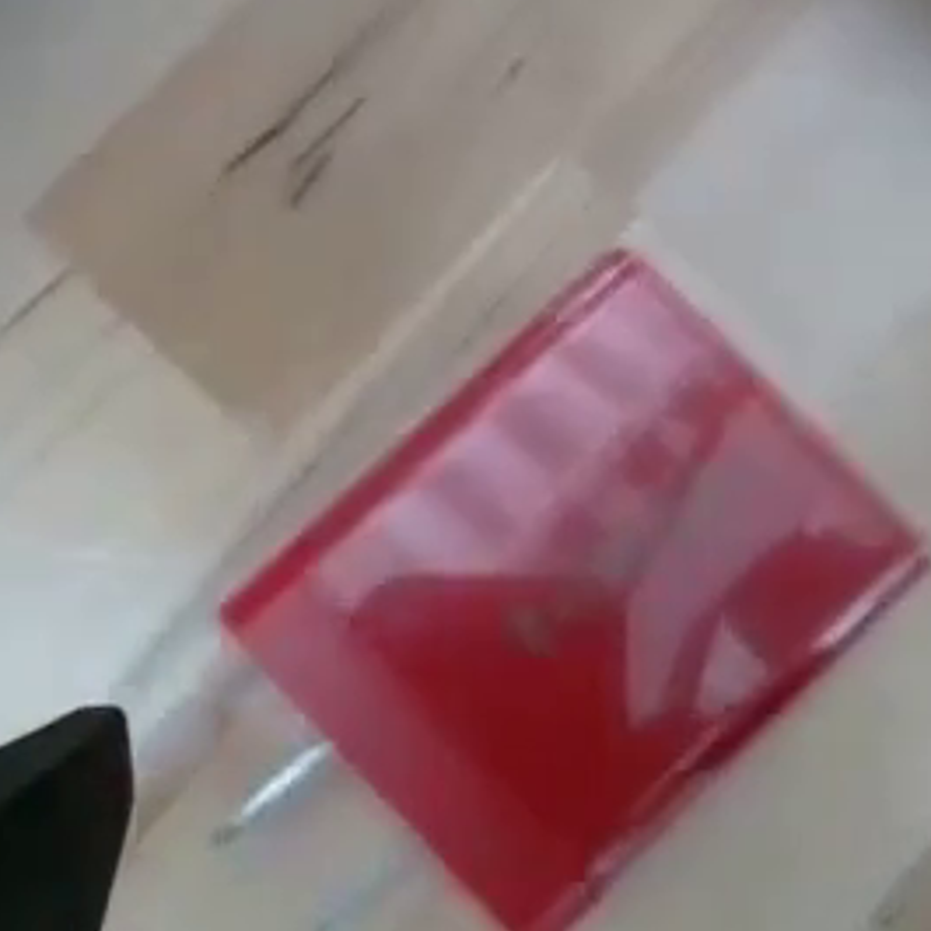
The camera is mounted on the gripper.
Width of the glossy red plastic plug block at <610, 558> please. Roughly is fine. 0.06 m
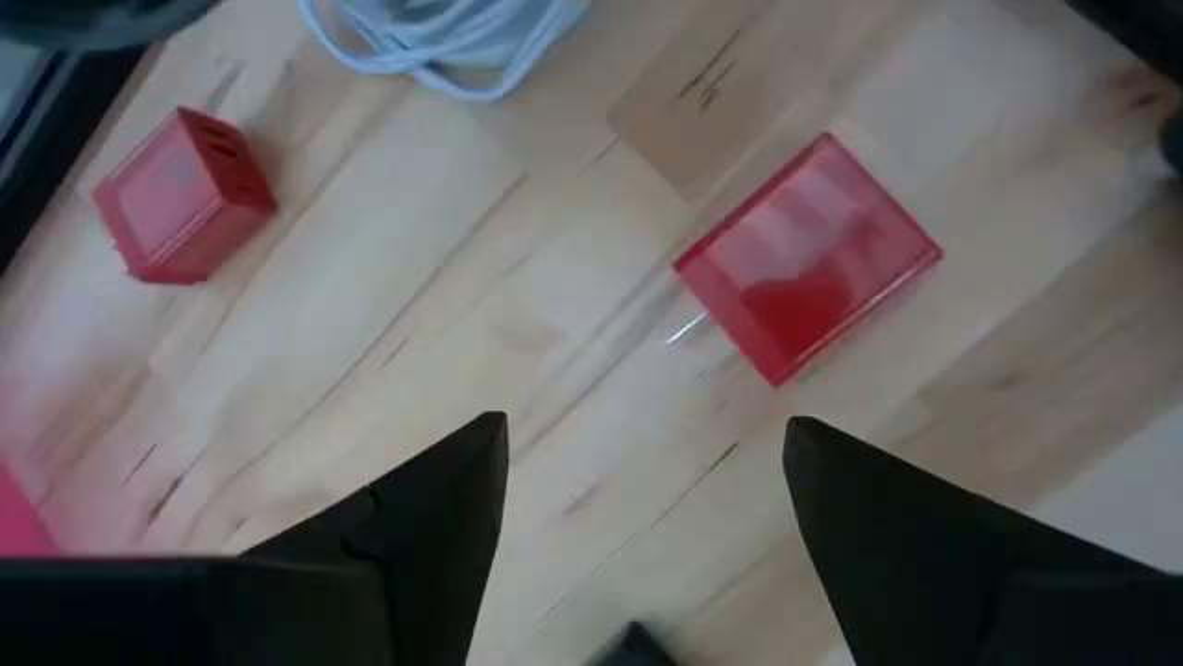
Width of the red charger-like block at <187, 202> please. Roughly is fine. 0.07 m
